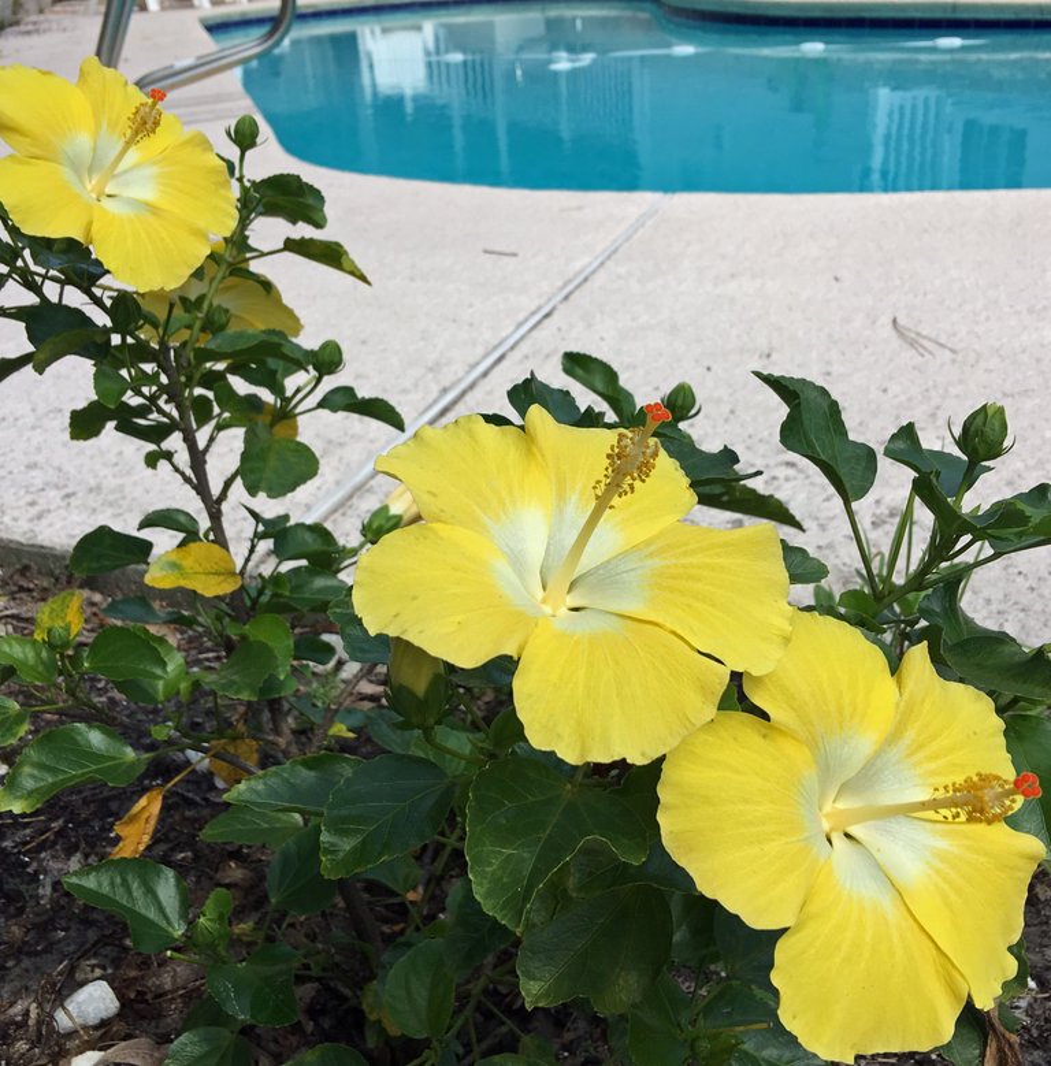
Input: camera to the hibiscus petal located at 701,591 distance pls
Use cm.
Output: 55.4 cm
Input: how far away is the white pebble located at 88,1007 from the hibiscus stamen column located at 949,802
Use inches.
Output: 16.8 in
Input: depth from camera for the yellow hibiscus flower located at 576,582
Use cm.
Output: 57.8 cm
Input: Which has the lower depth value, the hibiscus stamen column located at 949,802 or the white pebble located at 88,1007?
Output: The hibiscus stamen column
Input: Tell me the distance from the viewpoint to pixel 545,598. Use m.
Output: 0.568 m
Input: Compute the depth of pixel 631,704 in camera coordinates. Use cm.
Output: 51.5 cm
